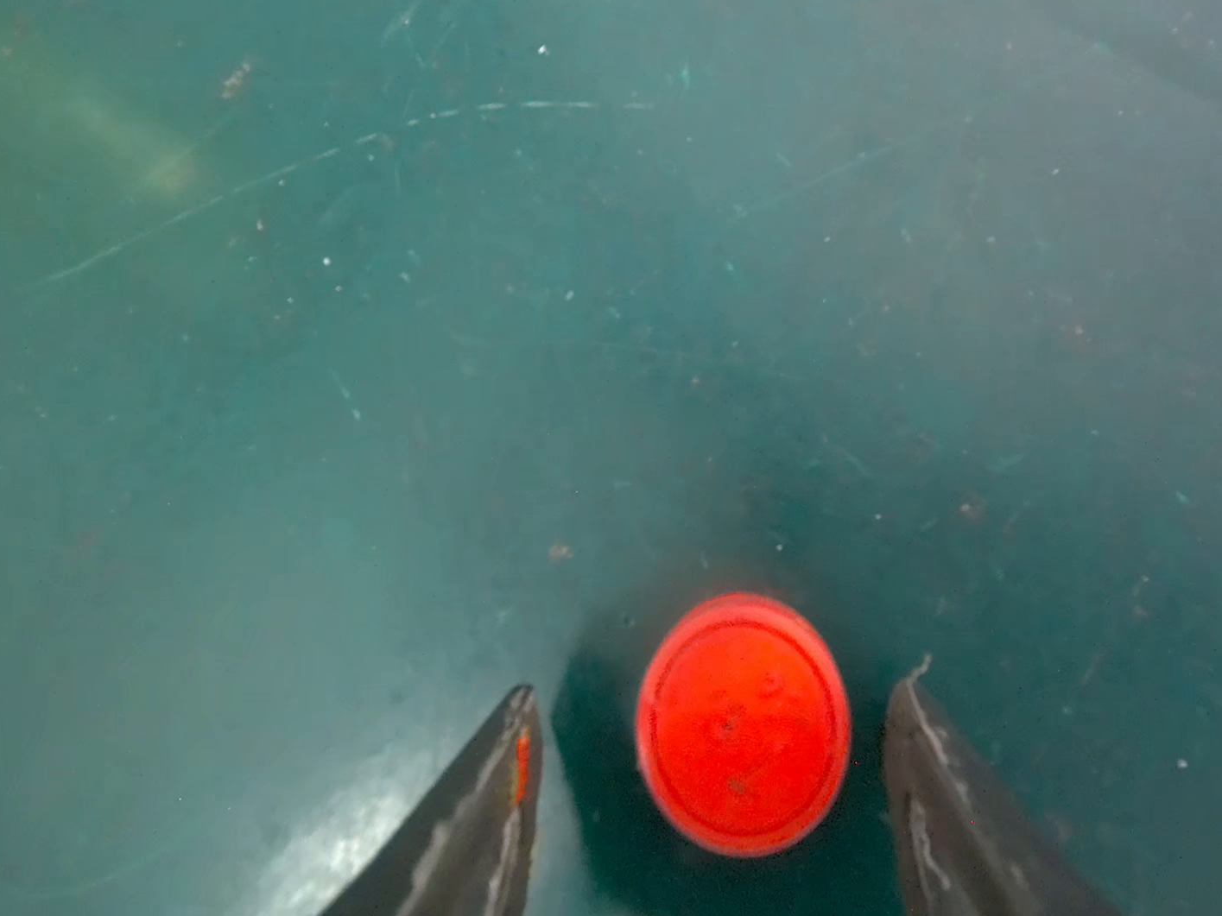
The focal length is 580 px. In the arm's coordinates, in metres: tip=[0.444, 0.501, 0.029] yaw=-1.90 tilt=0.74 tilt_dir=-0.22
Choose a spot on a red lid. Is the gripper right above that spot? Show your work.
Red lid: pixel (745, 722)
Where the gripper would land: (702, 720)
Error right in the image ≈ 0.007 m
Error up in the image ≈ 0.002 m
Image right, in the arm's axes = (cos(yaw), sin(yaw)) = (cos(-1.90), sin(-1.90)) = (-0.323, -0.946)
Image up, in the arm's axes = (-sin(yaw), cos(yaw)) = (0.946, -0.323)
Move = error right * image right + error up * image up = 0.007 * (-0.323, -0.946) + 0.002 * (0.946, -0.323) = (0.000, -0.007) m
New position = tip + move = (0.444, 0.501) + (0.000, -0.007) = (0.444, 0.494) m
Distance to move = sqrt(0.000^2 + (-0.007)^2) = 0.007 m
Lined up (within 0.02 m)? 0.007 < 0.02, so yes
